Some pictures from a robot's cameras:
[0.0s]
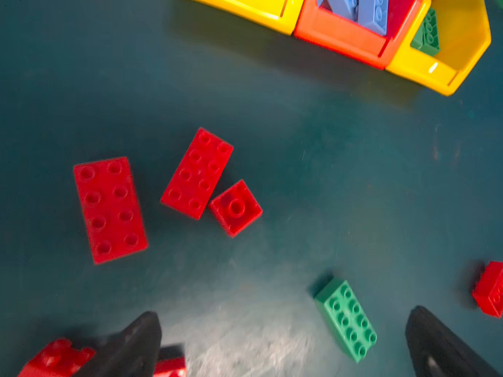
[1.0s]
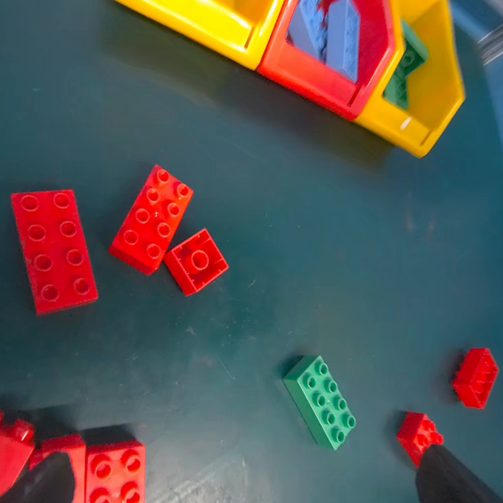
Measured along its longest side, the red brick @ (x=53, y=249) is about 0.06 meters.
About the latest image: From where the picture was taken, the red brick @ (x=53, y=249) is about 0.19 meters away.
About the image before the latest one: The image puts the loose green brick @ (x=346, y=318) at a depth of 0.23 meters.
